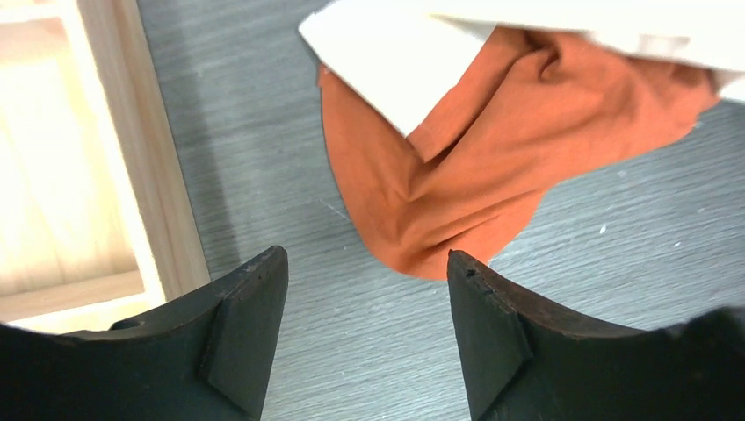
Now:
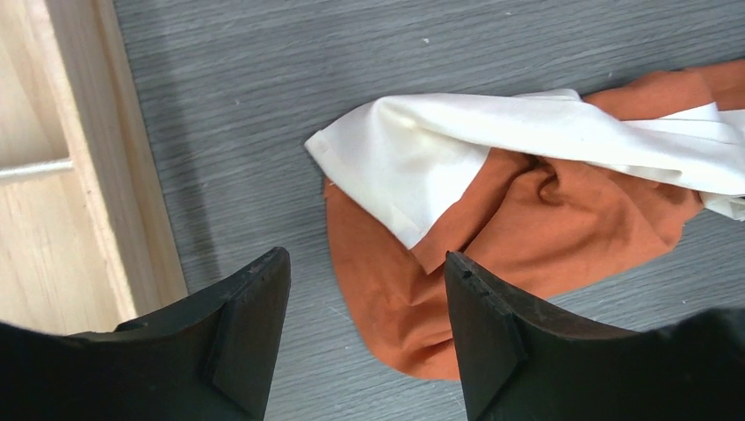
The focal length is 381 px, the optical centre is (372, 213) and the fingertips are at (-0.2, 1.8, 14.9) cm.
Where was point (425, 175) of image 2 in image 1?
[421, 59]
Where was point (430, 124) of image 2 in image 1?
[428, 6]
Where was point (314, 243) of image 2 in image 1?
[311, 136]
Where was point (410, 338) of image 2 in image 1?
[409, 235]
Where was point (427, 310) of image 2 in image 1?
[425, 203]
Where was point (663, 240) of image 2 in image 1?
[676, 122]
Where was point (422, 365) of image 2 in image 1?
[421, 264]
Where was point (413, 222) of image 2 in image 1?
[410, 112]
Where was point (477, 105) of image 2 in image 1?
out of view
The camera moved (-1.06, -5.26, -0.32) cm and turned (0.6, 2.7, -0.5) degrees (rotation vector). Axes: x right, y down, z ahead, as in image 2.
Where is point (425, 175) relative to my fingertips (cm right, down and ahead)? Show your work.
Match in image 1: (421, 59)
Lens distortion: small
Without the rotation = (421, 59) rotated by (-0.6, -2.7, 0.5) degrees = (404, 65)
Disparity in y = 65 - 175 = -110 px
Pixels from centre = 65 - 213 = -148 px
Depth = (focal length × move down - pixels from centre × move ahead) / disparity = (381 × (-5.26) - (-148) × (-0.32)) / (-110) = (-2004.06 - 47.36) / (-110) = -2051.42 / (-110) = 18.6 cm
Right of the camera = (x - centre x) × depth / focal length = (425 - 372) × 18.6 / 381 = 2.6 cm
Down from the camera = (y - centre y) × depth / focal length = (175 - 213) × 18.6 / 381 = -1.9 cm
From the fingertips = (right, down, depth) - fingertips = (2.6, -1.9, 18.6) - (-0.2, 1.8, 14.9) = (2.8, -3.7, 3.7) cm
If I closed now, would that point be between the fingertips? no
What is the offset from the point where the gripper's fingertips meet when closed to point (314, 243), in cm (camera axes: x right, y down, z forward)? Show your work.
Match in image 1: (311, 136)
Lens distortion: small
Without the rotation = (311, 136) rotated by (-0.6, -2.7, 0.5) degrees = (293, 139)
Disparity in y = 139 - 243 = -104 px
Pixels from centre = 139 - 213 = -74 px
Depth = (focal length × move down - pixels from centre × move ahead) / disparity = (381 × (-5.26) - (-74) × (-0.32)) / (-104) = (-2004.06 - 23.68) / (-104) = -2027.74 / (-104) = 19.5 cm
Right of the camera = (x - centre x) × depth / focal length = (314 - 372) × 19.5 / 381 = -3.0 cm
Down from the camera = (y - centre y) × depth / focal length = (243 - 213) × 19.5 / 381 = 1.5 cm
From the fingertips = (right, down, depth) - fingertips = (-3.0, 1.5, 19.5) - (-0.2, 1.8, 14.9) = (-2.8, -0.3, 4.6) cm
If I closed now, would that point be between the fingertips? no
